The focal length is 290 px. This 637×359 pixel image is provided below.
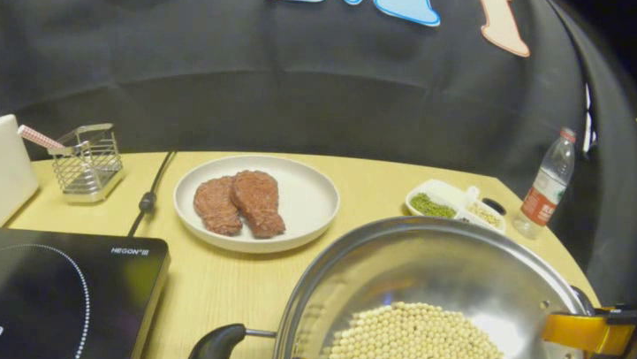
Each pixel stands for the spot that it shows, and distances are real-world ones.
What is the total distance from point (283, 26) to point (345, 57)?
0.128m

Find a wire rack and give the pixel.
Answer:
(87,161)

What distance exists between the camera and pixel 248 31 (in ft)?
1.462

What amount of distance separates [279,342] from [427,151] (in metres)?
0.608

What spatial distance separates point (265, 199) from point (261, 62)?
0.311 meters

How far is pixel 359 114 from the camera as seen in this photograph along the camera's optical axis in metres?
0.549

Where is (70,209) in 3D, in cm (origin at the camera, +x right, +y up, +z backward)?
(-35.9, -3.2, -29.5)

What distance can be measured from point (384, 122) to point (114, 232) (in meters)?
0.528

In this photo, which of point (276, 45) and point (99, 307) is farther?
point (276, 45)

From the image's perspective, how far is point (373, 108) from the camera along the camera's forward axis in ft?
1.794

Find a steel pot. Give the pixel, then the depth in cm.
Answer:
(435, 267), 23.9 cm

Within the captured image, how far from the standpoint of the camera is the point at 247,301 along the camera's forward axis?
226 mm

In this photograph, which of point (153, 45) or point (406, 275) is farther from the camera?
point (153, 45)

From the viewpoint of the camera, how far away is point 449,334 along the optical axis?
0.199 metres

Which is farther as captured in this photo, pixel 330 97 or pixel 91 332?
pixel 330 97

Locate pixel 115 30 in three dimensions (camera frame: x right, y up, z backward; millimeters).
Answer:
(-347, 358, -368)

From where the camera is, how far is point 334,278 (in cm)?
18.4

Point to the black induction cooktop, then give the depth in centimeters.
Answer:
[28, 320], 9.3 centimeters

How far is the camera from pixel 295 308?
0.135m

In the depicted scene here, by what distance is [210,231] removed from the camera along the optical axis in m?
0.283
